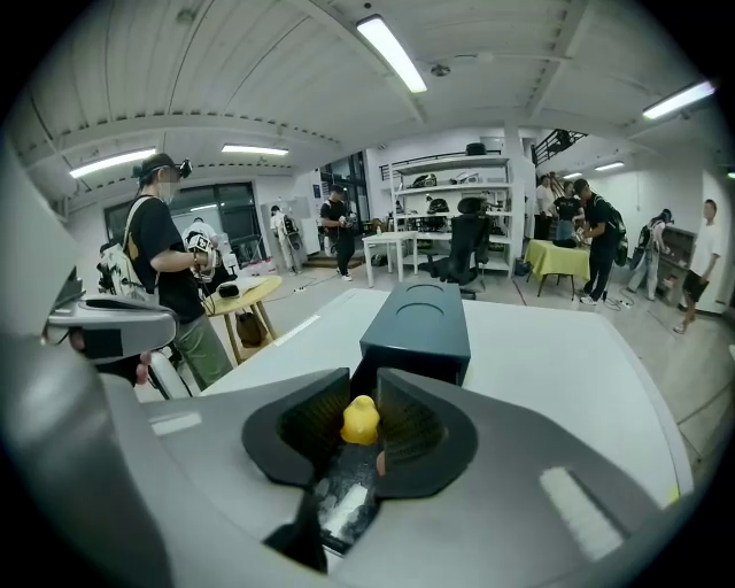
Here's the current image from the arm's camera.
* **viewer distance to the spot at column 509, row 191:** 2.2 m
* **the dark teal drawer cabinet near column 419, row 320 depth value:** 0.3 m
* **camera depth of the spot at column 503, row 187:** 2.0 m
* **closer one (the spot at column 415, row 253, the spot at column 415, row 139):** the spot at column 415, row 253
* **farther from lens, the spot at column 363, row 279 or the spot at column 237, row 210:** the spot at column 237, row 210
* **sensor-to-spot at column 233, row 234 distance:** 3.8 m
